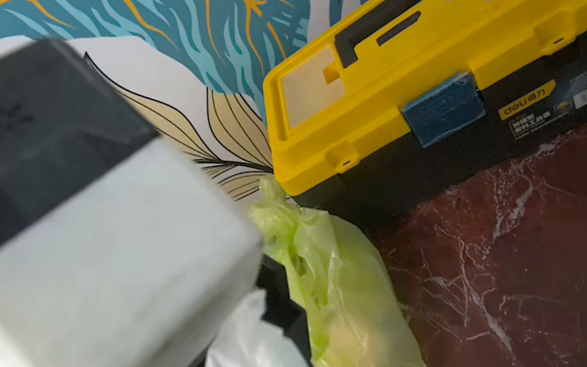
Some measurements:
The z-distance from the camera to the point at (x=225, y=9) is 54 cm.
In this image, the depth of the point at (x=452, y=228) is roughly 50 cm.
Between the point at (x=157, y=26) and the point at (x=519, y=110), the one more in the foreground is the point at (x=519, y=110).
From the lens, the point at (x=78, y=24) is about 48 cm away.
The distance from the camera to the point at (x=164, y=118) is 58 cm.
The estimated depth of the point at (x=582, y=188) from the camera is 44 cm.
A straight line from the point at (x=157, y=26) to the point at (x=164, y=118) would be 12 cm long.
